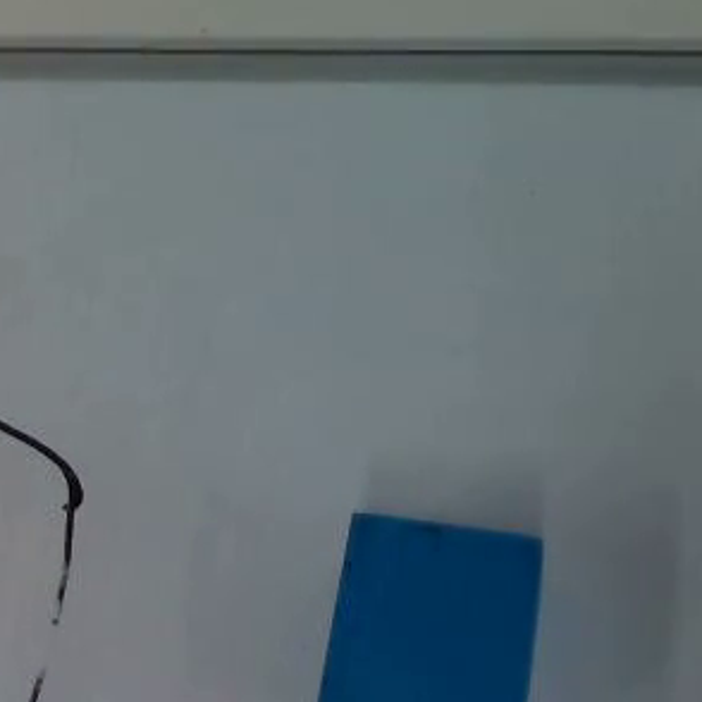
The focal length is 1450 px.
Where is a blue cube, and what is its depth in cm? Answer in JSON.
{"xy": [430, 614], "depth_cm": 35.6}
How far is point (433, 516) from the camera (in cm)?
42.1
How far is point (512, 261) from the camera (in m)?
0.455
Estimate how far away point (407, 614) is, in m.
0.357
